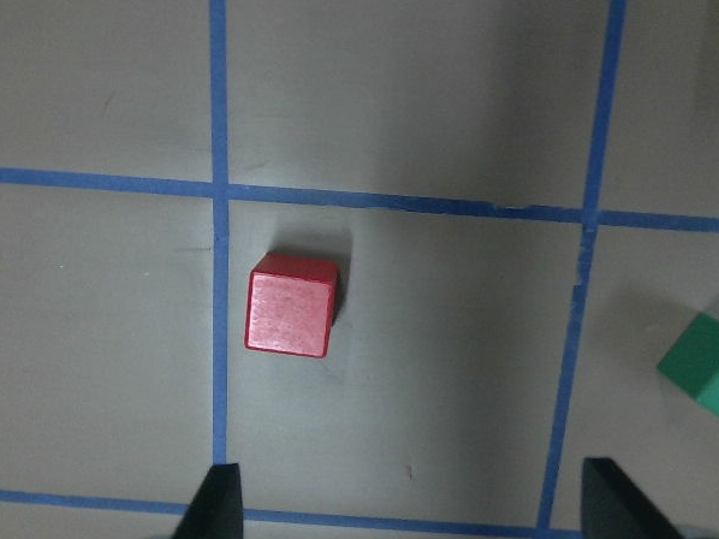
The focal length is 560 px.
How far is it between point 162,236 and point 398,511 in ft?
0.847

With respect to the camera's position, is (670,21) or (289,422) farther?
(289,422)

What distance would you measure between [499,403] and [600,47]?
0.237 meters

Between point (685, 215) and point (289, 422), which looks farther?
point (289, 422)

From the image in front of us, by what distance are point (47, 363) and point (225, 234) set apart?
157mm

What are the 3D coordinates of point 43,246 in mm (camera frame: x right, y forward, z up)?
(-205, 364, 15)

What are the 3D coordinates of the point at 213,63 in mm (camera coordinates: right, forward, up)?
(-88, 334, 124)

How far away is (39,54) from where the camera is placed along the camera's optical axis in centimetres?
33.4

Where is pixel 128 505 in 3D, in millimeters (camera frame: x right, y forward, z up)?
(-171, 412, -175)

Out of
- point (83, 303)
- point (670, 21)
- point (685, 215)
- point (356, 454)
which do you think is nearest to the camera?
point (670, 21)

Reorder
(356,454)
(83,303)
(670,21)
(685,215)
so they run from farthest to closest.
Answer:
(356,454) → (83,303) → (685,215) → (670,21)

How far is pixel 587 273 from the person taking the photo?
0.362 metres

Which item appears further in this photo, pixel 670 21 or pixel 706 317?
pixel 706 317

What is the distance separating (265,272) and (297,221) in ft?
0.183

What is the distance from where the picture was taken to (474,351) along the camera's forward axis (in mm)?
377

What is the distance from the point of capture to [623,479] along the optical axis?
12.9 centimetres

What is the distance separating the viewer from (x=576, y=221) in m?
0.353

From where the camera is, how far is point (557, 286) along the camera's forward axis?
1.195ft

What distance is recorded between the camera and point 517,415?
0.388 m

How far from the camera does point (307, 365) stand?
382mm

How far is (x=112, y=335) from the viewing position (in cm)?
37.9

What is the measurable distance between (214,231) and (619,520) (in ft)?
0.961

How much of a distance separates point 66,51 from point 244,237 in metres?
0.152
